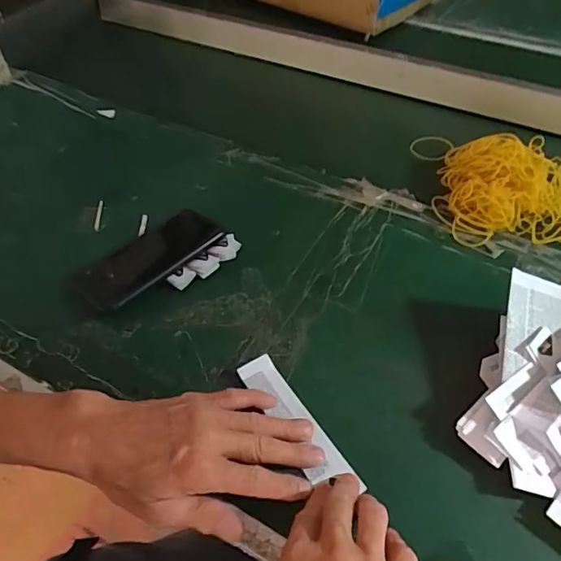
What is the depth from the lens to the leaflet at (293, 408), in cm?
40.5
